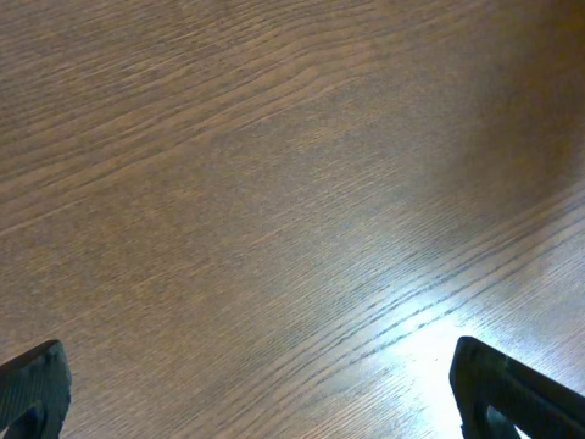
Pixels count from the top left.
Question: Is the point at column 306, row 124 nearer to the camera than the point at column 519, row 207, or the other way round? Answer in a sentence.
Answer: The point at column 306, row 124 sits closer.

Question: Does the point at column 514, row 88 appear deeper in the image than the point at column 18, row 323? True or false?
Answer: True.

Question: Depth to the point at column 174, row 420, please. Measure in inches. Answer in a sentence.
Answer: I'd estimate 8.3 inches.

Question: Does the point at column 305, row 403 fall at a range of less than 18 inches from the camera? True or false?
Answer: True.

